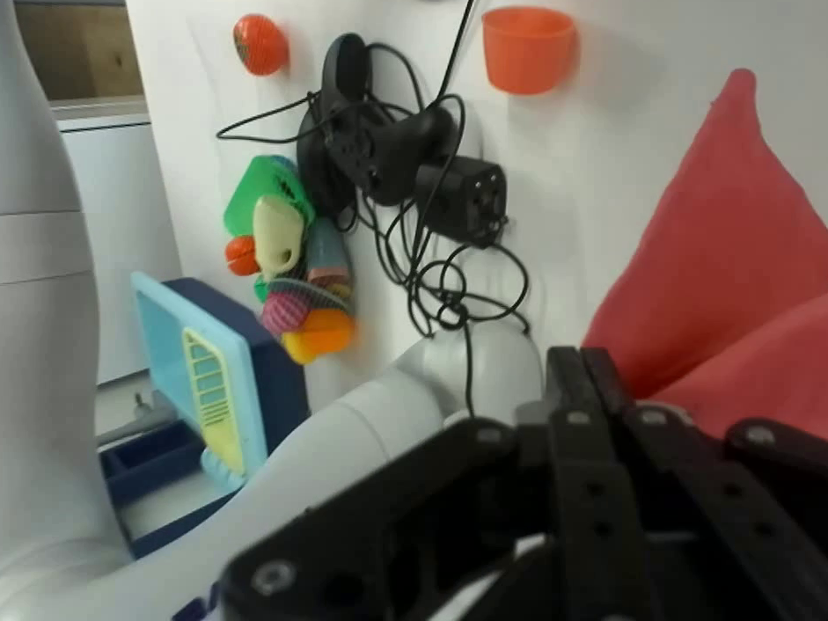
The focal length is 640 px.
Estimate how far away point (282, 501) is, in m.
0.398
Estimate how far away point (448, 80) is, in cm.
51.9
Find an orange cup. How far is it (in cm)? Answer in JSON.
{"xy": [528, 54], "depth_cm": 40.0}
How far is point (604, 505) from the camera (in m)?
0.093
